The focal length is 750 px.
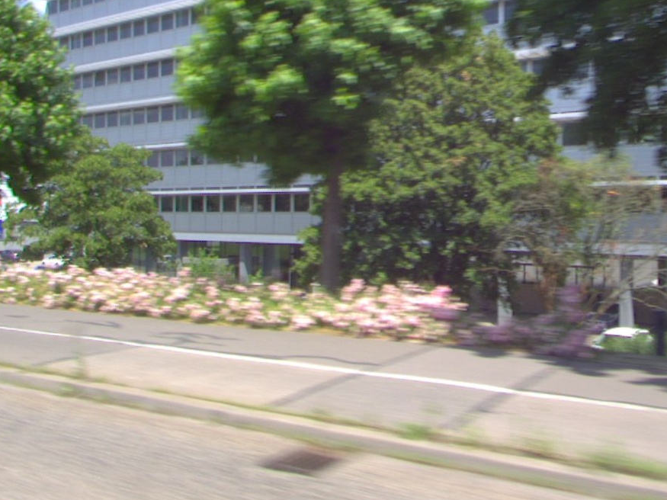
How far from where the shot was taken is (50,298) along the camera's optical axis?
13.7 metres

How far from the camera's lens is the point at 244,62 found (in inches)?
396

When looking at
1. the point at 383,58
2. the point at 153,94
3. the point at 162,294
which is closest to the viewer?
the point at 383,58

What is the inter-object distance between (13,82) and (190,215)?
41433 millimetres

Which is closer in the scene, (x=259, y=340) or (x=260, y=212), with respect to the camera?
(x=259, y=340)

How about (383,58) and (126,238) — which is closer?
(383,58)

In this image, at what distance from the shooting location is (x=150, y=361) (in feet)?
27.4

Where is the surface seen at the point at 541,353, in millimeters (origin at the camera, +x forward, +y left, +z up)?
(7924, -2258, -1079)

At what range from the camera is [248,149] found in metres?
10.9

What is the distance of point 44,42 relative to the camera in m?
18.9

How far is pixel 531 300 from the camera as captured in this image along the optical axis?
46562mm

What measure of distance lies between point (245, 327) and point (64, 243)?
3545 cm

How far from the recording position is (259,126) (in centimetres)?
1050

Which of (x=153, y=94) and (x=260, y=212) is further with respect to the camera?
(x=153, y=94)

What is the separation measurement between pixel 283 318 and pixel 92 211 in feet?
108

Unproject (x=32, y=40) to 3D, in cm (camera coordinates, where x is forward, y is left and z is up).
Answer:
(1849, 687, 469)

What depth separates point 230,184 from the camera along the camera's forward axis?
5617 cm

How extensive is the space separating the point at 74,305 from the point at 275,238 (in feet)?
130

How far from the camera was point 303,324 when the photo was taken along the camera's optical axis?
10168 mm

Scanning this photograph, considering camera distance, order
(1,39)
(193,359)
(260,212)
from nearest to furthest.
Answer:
(193,359) < (1,39) < (260,212)

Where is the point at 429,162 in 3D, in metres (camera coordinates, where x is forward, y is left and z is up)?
(23.66, -3.09, 2.68)

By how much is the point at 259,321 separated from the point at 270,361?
2.44 metres

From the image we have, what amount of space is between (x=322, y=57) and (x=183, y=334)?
393 cm
